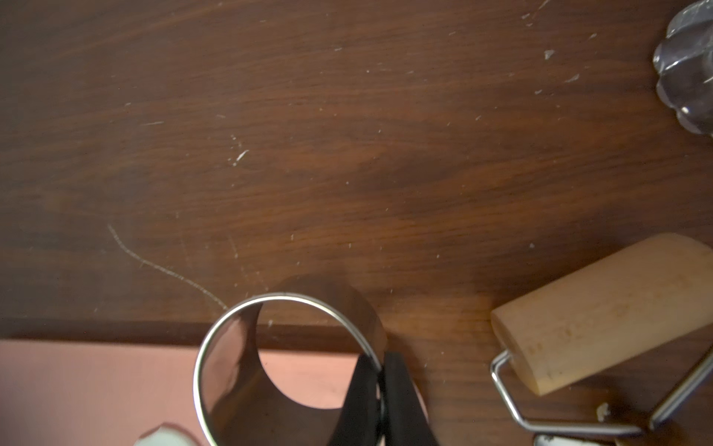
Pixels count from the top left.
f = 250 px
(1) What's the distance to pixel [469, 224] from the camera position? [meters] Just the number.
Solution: 0.166
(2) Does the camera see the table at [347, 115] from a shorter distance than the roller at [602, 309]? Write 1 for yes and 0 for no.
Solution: 0
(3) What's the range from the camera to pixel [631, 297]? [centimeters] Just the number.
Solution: 11.1
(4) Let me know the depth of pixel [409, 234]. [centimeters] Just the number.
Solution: 17.0
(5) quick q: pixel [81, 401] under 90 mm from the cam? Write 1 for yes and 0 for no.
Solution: 0
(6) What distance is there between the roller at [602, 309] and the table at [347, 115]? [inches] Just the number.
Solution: 7.2
